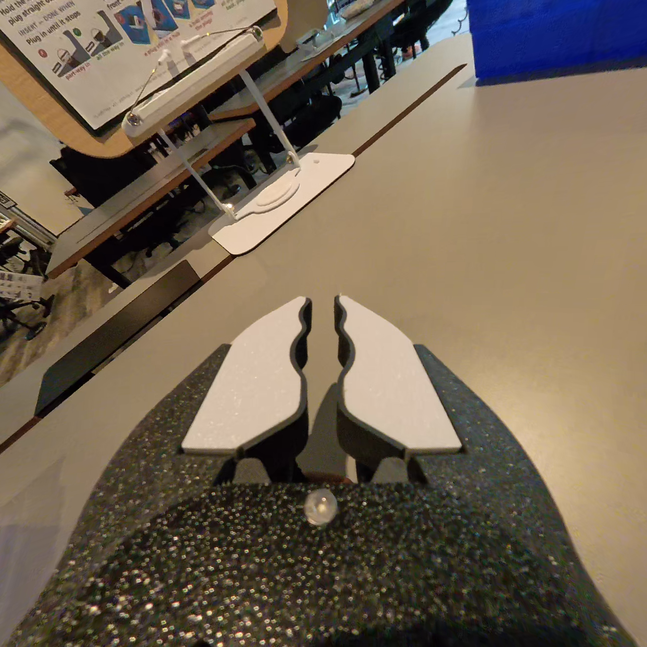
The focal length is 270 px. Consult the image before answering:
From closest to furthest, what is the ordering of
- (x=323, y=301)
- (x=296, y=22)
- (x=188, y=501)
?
(x=188, y=501)
(x=323, y=301)
(x=296, y=22)

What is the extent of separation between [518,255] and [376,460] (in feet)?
0.622

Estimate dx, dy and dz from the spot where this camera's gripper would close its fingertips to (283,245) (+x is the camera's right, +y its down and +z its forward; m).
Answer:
(-0.048, -0.085, 0.186)

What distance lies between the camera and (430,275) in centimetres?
21.1

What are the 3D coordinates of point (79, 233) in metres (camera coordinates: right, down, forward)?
(-1.315, -0.484, 1.462)

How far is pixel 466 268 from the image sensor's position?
0.201 meters

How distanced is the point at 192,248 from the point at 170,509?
46.2 cm

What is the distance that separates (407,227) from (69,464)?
15.08 inches

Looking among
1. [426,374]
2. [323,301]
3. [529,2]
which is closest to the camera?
[426,374]

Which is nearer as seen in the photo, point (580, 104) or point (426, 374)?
point (426, 374)

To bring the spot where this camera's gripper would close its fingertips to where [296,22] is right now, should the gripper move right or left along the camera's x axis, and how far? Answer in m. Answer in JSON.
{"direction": "left", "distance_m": 0.142}

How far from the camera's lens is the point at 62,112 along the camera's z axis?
298 mm

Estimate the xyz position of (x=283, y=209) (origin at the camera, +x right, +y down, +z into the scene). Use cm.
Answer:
(-5.6, -16.0, 38.2)

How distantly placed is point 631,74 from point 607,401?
0.337 meters

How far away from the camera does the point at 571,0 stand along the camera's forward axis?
26.9cm

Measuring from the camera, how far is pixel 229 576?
0.042 metres

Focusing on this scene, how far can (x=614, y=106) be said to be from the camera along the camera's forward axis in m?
0.238

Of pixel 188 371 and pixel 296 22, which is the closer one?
pixel 188 371

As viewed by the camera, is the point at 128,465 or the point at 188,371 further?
the point at 188,371

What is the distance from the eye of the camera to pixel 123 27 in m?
0.297

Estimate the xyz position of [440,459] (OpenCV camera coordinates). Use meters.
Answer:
(0.027, 0.031, 0.063)

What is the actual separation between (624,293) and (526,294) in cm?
4.3

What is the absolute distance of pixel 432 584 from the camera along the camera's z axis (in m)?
0.041

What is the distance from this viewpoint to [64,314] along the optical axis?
119.45 inches

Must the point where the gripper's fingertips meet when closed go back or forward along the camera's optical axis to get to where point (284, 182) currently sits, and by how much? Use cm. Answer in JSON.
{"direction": "forward", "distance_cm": 27.7}

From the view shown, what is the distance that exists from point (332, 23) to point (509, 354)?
2985 mm

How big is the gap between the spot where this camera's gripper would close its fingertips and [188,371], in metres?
0.185
